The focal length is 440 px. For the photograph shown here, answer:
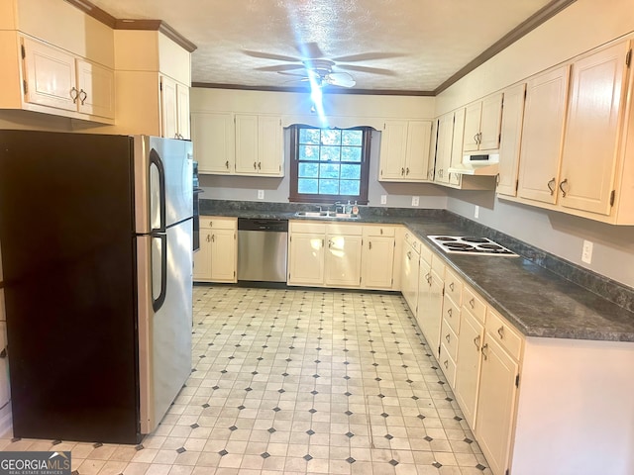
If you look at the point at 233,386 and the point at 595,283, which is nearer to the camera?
the point at 595,283

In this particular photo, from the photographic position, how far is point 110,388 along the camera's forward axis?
7.70 ft

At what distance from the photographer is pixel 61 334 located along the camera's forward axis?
2311 millimetres

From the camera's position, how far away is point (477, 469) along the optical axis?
226 centimetres

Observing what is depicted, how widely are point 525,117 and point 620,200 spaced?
1047 mm

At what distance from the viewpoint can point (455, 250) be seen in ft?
10.9

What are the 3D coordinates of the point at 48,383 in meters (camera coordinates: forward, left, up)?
(2.35, 1.45, -0.79)

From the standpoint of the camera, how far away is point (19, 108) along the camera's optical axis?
219cm

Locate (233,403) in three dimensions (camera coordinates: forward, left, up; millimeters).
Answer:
(2822, 540, -1071)

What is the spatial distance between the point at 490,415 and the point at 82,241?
224 cm

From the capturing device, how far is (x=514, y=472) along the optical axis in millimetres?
1947

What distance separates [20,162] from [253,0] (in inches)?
60.0

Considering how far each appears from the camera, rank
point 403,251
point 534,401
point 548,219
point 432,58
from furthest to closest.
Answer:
point 403,251, point 432,58, point 548,219, point 534,401

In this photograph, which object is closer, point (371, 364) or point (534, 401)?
point (534, 401)

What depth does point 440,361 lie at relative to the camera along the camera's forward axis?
129 inches

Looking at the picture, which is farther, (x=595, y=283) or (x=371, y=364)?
(x=371, y=364)

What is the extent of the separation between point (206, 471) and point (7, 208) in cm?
166

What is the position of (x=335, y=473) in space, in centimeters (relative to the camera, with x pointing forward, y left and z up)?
(221, -9, -119)

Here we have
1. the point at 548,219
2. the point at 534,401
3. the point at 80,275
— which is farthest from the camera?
the point at 548,219

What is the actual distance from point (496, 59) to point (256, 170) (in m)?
2.97

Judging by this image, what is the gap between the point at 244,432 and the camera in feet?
8.26

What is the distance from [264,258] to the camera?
5.22 meters

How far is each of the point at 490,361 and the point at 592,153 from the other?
43.5 inches
